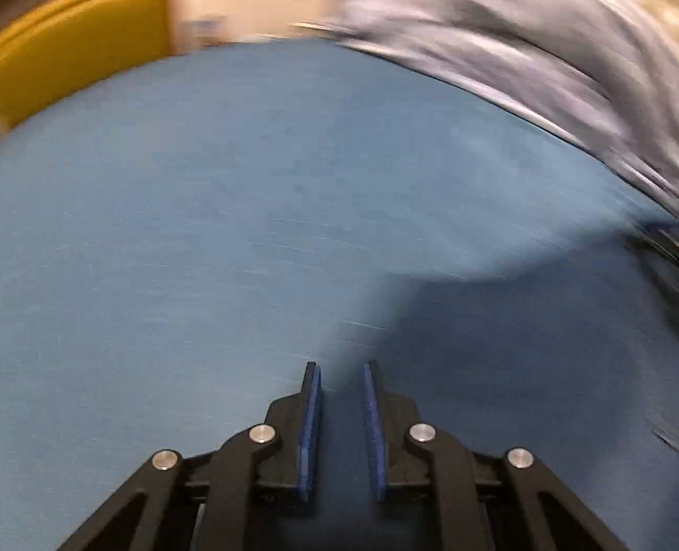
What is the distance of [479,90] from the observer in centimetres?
60.3

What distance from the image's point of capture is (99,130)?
20.52 inches

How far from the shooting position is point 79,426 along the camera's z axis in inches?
6.12

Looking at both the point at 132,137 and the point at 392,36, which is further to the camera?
the point at 392,36

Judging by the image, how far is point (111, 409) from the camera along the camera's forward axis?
0.169 meters

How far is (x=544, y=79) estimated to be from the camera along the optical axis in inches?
18.42

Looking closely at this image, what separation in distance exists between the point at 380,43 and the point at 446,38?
27.9cm

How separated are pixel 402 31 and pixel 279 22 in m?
1.415

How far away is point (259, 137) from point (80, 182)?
303mm

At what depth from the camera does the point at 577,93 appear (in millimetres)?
429

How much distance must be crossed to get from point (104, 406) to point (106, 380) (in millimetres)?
21

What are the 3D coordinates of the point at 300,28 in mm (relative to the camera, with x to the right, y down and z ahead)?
(-262, -1654, 1667)

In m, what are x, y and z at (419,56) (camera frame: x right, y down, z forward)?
(0.210, -0.587, 0.691)

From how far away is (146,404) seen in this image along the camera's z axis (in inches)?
6.91

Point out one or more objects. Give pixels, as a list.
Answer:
- jeans (551, 367)

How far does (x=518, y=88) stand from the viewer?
0.522 metres
